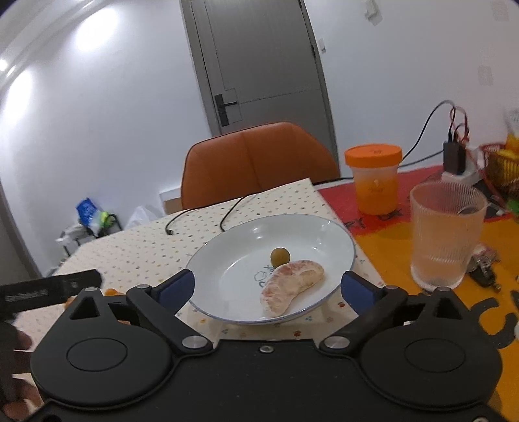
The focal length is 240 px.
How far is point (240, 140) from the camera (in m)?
0.73
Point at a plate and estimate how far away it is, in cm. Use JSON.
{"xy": [231, 268], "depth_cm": 32.2}
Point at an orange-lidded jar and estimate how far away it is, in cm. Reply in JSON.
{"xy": [373, 163], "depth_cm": 34.0}
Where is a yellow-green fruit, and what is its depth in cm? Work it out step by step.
Location: (280, 257)
Opposite edges: (270, 260), (288, 252)
Span in the image = √((288 − 270)² + (260 − 252)²) = 20 px
True span ≈ 2.5 cm
Depth = focal length × true span ÷ span in the image = 240 × 2.5 ÷ 20 = 30.0 cm
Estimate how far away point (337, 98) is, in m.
1.44
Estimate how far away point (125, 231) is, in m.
0.58
